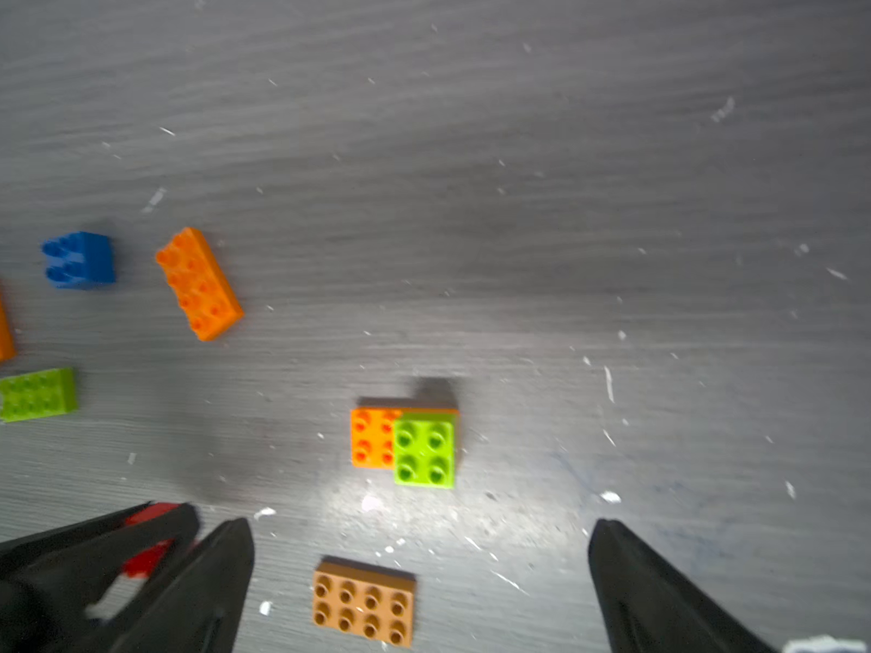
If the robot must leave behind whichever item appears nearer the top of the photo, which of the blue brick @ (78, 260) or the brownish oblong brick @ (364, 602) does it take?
The brownish oblong brick.
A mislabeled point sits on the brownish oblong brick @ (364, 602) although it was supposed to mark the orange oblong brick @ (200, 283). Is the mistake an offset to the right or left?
Right.
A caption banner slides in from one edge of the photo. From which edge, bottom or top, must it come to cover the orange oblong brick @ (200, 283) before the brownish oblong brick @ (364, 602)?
Top.
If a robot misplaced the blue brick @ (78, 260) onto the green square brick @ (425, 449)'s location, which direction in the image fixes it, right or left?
Left.
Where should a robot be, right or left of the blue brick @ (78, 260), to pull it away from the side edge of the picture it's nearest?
Right.
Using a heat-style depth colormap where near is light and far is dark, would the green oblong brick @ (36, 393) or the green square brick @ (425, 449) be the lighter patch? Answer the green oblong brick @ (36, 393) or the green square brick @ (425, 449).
The green square brick.
